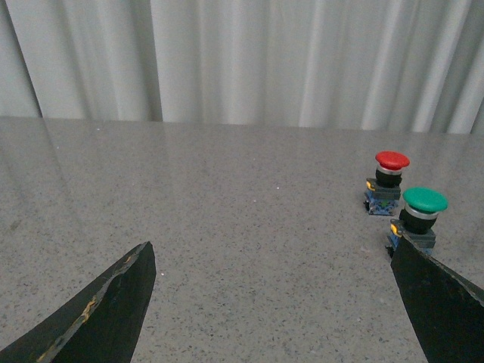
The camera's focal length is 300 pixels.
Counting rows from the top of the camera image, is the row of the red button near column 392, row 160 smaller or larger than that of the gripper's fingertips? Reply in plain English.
The row number is smaller for the red button near column 392, row 160.

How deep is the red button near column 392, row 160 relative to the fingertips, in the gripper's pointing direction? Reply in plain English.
Along where the gripper points, the separation between its tips and the red button near column 392, row 160 is 24.4 cm.

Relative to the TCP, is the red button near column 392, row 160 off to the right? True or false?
True.

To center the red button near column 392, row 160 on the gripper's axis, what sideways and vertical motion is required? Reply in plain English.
The sideways and vertical offset from the gripper's axis to the red button near column 392, row 160 is 16.9 cm to the right and 8.2 cm down.

